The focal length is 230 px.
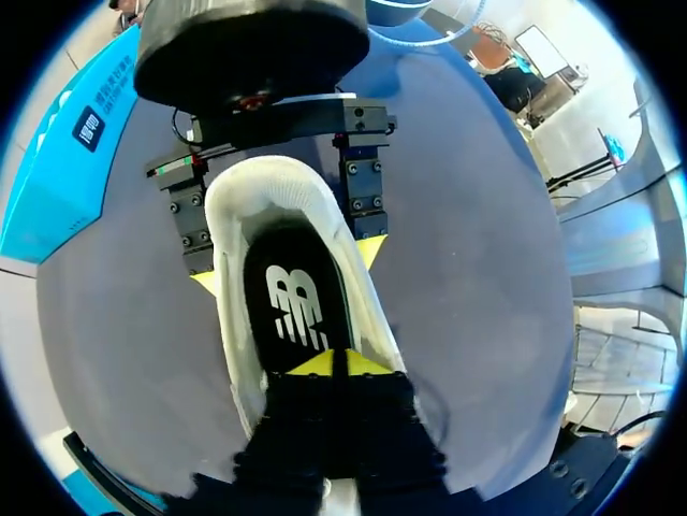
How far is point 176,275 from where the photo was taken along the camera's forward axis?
0.538ft

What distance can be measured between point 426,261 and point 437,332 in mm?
65

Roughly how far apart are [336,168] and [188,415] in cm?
27.7

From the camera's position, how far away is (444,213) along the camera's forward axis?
0.662ft

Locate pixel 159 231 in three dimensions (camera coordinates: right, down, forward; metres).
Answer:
(-0.176, -0.031, 0.167)

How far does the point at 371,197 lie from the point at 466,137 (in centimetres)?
21.8

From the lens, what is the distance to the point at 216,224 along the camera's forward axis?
0.071 meters

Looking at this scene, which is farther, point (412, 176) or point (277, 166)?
point (412, 176)

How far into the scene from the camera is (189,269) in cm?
10.6

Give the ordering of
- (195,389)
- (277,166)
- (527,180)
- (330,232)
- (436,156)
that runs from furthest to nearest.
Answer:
(527,180) → (436,156) → (195,389) → (330,232) → (277,166)

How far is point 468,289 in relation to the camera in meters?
0.193

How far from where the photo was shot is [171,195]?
9.2 cm

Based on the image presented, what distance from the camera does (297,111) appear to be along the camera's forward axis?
0.086m

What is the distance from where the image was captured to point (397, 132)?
0.211 metres

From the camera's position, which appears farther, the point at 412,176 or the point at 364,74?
the point at 364,74

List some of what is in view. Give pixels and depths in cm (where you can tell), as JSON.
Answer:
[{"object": "shoe", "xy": [242, 205], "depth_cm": 7.4}, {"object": "black insole", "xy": [293, 305]}]

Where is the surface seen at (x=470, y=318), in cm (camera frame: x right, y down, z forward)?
(12.5, 5.3, 18.9)

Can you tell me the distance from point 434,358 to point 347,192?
0.160 m
